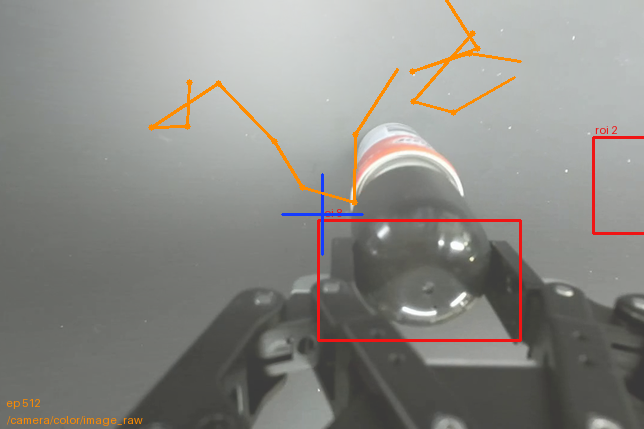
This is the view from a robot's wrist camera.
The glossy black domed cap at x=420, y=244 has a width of 0.048 meters.
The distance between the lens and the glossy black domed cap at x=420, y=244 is 0.147 meters.
